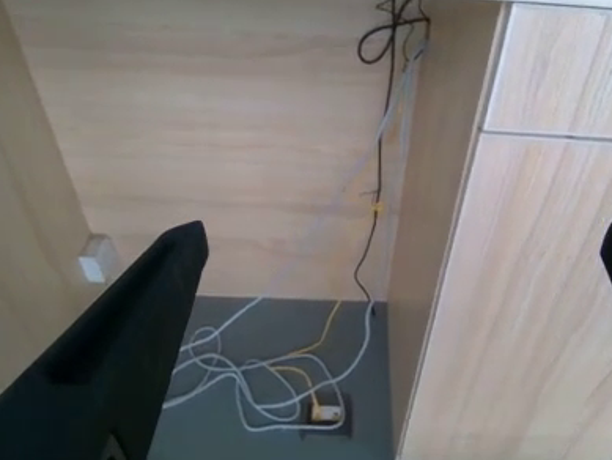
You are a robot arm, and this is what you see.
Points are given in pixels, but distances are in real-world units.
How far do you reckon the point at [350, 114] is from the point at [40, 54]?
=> 0.634 m
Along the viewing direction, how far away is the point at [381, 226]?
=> 1.313 m
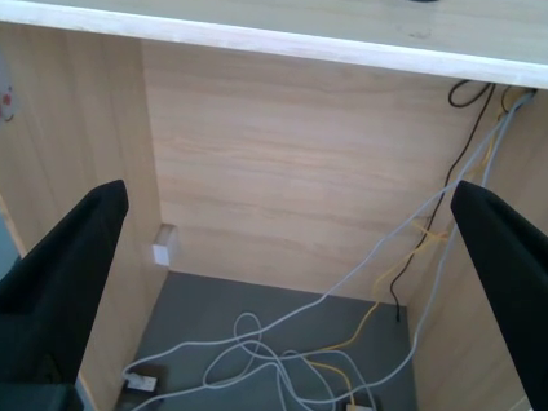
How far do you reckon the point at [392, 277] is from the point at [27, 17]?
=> 1.194 m
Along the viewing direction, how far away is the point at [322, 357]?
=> 1.230 m
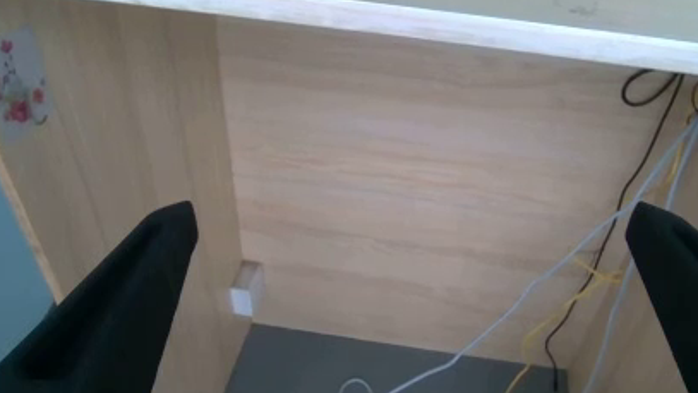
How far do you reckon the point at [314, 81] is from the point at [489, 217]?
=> 0.419 m
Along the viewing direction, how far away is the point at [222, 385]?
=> 1.230 m
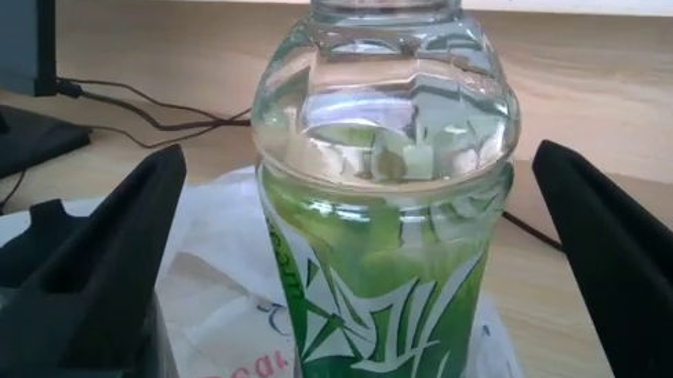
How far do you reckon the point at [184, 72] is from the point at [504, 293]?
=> 0.463 m
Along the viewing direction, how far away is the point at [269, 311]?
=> 0.250 m
